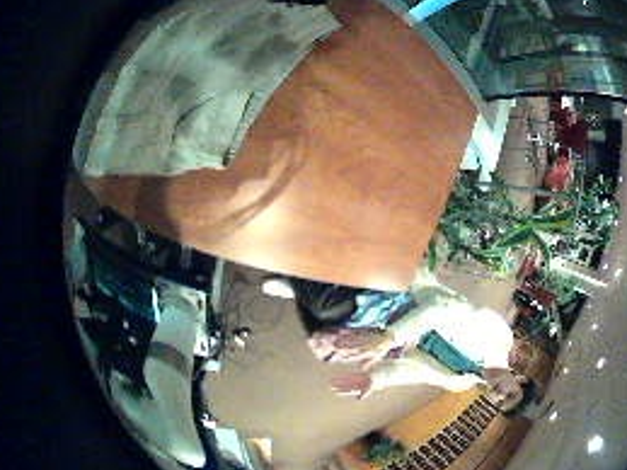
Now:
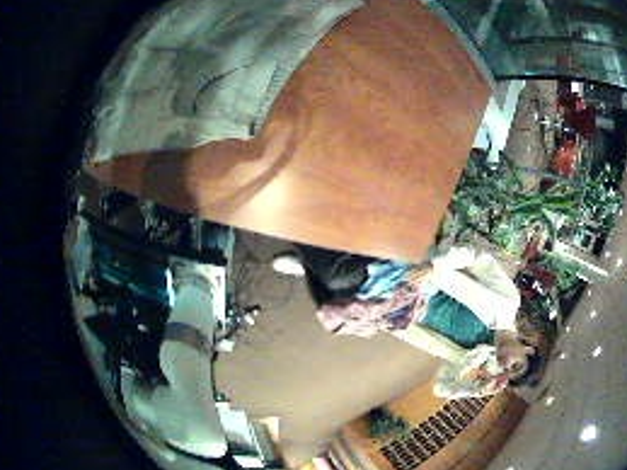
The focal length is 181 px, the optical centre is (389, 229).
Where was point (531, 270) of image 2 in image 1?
[528, 288]
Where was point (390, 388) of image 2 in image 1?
[388, 411]
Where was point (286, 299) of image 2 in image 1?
[277, 321]
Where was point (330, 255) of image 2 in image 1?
[316, 285]
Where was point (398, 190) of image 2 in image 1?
[380, 218]
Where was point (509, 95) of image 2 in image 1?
[499, 115]
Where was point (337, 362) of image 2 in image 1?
[330, 386]
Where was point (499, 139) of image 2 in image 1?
[490, 160]
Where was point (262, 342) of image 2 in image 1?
[252, 364]
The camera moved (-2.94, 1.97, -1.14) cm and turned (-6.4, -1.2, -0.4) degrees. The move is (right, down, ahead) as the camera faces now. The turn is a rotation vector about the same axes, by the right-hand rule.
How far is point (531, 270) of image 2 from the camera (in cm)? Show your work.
Match in image 1: (528, 288)
Lens distortion: too large to triangulate
Depth ≈ 153.4 cm
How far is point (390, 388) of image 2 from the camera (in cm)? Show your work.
Match in image 1: (388, 411)
Lens distortion: too large to triangulate
Depth ≈ 280.3 cm
